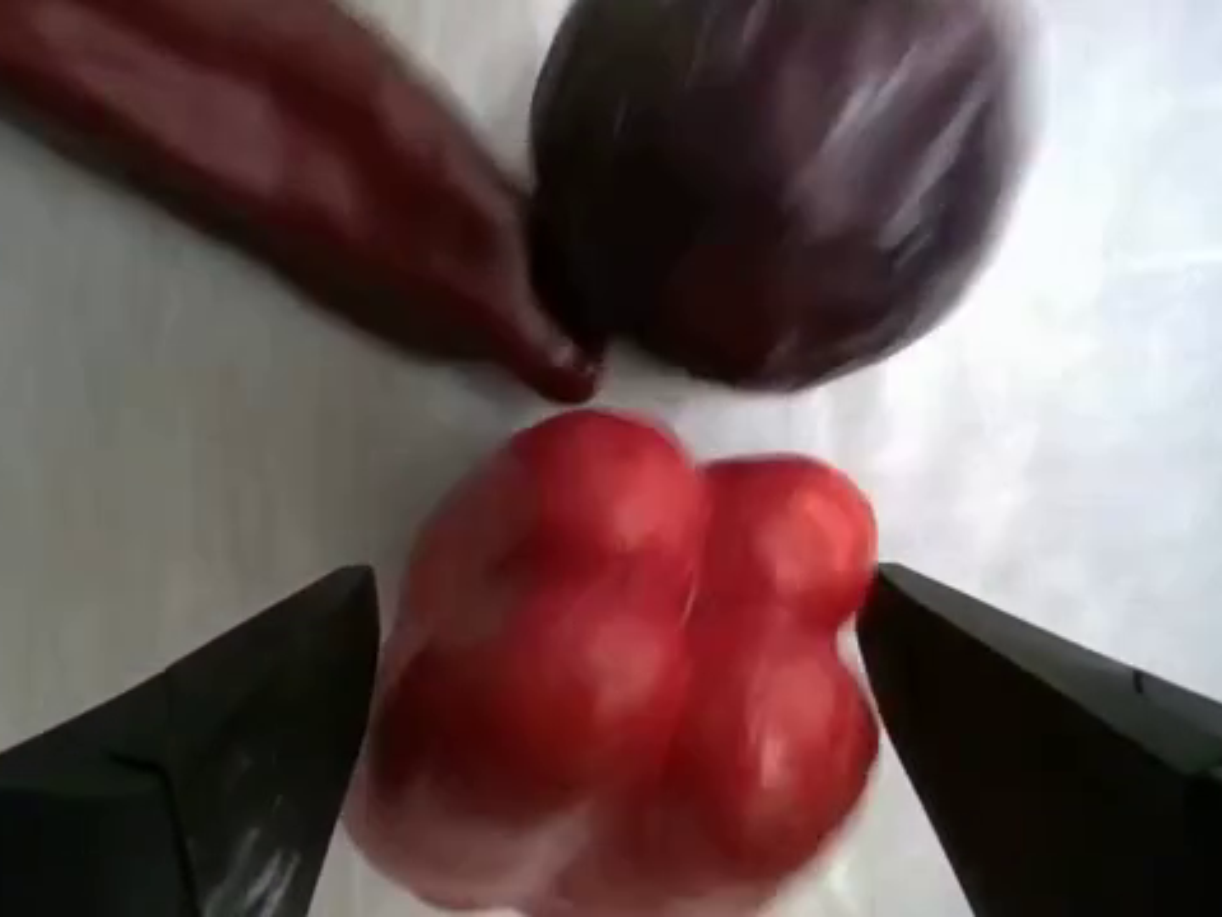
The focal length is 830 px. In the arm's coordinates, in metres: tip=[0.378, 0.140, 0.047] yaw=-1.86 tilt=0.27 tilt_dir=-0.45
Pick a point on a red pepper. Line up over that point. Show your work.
Red pepper: pixel (619, 755)
Where the gripper would land: (619, 602)
Offset right in the picture ≈ -0.004 m
Offset up in the picture ≈ -0.007 m
Picture right, in the arm's axes = (cos(yaw), sin(yaw)) = (cos(-1.86), sin(-1.86)) = (-0.285, -0.958)
Picture up, in the arm's axes = (-sin(yaw), cos(yaw)) = (0.958, -0.285)
Move = offset right × picture right + offset up × picture up = -0.004 × (-0.285, -0.958) + (-0.007) × (0.958, -0.285) = (-0.006, 0.006) m
Target = tip + move = (0.378, 0.140) + (-0.006, 0.006) = (0.372, 0.146) m
Length of the move = √((-0.006)² + 0.006²) = 0.008 m
Lined up to begin with (within 0.02 m)? 0.008 < 0.02, so yes
